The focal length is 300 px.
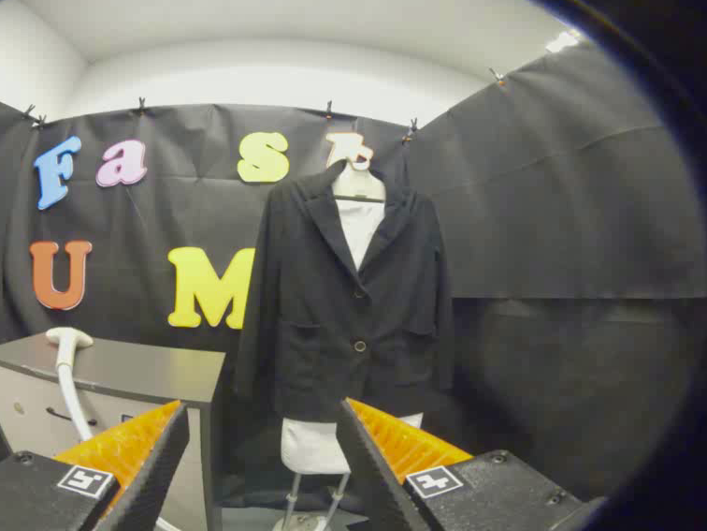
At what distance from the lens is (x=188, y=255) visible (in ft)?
2.88

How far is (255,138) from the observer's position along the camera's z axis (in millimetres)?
982

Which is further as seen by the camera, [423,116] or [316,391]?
[423,116]

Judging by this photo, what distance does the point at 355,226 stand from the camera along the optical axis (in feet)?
2.23

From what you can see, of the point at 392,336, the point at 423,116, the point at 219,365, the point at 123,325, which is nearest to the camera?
the point at 219,365

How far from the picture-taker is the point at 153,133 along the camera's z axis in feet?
2.77

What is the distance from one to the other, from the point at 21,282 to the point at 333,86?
1642 mm

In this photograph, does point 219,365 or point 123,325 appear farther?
point 123,325

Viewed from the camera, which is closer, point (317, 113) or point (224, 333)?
point (224, 333)

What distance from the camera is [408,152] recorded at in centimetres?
123.8

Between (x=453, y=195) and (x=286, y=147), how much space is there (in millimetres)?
623

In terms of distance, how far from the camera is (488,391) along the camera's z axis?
74.8 centimetres

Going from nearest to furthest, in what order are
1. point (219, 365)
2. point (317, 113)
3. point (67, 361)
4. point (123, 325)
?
1. point (67, 361)
2. point (219, 365)
3. point (123, 325)
4. point (317, 113)

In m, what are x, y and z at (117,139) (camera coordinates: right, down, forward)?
(-0.849, -0.605, 0.794)

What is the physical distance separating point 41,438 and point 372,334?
749 millimetres

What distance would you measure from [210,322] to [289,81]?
120.0 cm

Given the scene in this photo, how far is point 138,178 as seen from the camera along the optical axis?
0.82 metres

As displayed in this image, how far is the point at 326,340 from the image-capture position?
60.6cm

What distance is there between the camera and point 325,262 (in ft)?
2.07

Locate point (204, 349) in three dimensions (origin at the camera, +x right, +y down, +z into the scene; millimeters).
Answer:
(-489, 326, 883)

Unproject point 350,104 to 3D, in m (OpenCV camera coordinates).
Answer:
(0.043, -0.821, 1.170)

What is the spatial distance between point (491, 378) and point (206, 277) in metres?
0.96

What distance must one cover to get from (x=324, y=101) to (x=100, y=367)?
1334mm
